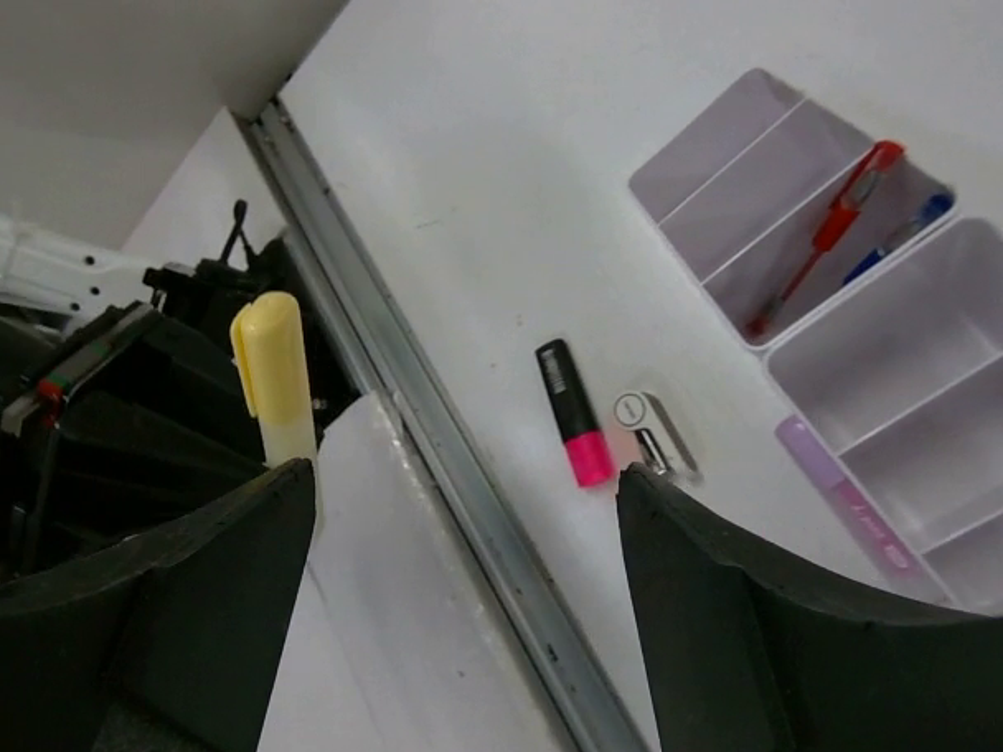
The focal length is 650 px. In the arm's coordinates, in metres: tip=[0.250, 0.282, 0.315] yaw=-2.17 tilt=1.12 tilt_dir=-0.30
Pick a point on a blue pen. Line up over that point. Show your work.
Blue pen: at (939, 205)
Spot straight below the gripper: (732, 488)
Error right in the image ≈ 0.110 m
Error up in the image ≈ 0.105 m
Image right, in the arm's axes = (cos(yaw), sin(yaw)) = (cos(-2.17), sin(-2.17)) = (-0.564, -0.826)
Image up, in the arm's axes = (-sin(yaw), cos(yaw)) = (0.826, -0.564)
Move = error right × image right + error up × image up = 0.110 × (-0.564, -0.826) + 0.105 × (0.826, -0.564) = (0.025, -0.150) m
Goal = tip + move = (0.250, 0.282) + (0.025, -0.150) = (0.275, 0.132) m
Length of the move = √(0.025² + (-0.150)²) = 0.152 m
Lined up already (within 0.02 m)? 0.152 ≥ 0.02, so no
